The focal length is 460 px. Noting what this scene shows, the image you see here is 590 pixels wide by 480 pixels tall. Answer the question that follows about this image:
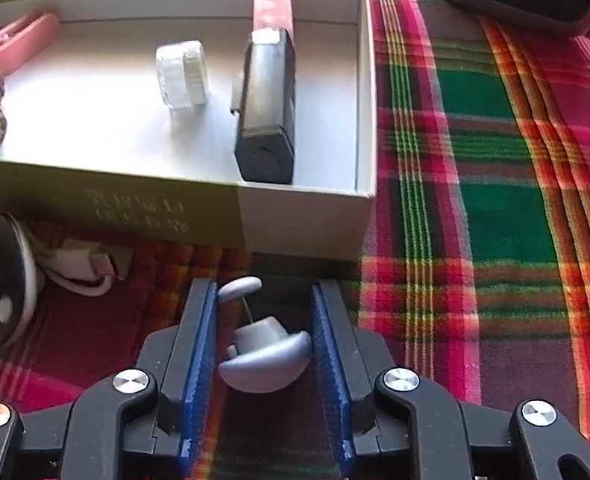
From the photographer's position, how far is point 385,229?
0.159 m

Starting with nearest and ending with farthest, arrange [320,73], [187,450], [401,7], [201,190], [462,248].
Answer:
[187,450] → [201,190] → [462,248] → [320,73] → [401,7]

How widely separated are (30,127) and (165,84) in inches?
2.88

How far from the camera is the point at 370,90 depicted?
0.474 feet

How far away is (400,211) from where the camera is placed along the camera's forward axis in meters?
0.164

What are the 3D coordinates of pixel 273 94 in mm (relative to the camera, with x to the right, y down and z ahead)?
(-7, -51, 155)

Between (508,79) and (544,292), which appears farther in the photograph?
(508,79)

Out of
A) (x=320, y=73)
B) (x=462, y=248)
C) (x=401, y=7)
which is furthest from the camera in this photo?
(x=401, y=7)

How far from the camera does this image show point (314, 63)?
0.208 m

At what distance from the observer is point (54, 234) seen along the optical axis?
0.156 m

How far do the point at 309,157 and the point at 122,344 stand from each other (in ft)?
0.317

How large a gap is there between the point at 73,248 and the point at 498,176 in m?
0.161

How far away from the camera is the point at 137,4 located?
0.732ft

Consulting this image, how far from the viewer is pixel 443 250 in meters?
0.155

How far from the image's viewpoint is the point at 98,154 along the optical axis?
17.6 centimetres

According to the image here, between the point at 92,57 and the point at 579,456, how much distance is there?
0.256 metres

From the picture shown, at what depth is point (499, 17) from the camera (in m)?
0.236

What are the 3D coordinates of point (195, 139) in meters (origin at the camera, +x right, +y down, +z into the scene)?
(-0.040, -0.040, 0.180)

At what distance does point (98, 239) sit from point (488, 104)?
0.591ft

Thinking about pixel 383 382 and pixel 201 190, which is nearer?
pixel 383 382

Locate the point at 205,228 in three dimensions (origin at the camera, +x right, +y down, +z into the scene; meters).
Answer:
(-0.028, -0.004, 0.144)

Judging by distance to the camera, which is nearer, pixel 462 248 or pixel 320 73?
pixel 462 248

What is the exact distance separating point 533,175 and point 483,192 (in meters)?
0.028
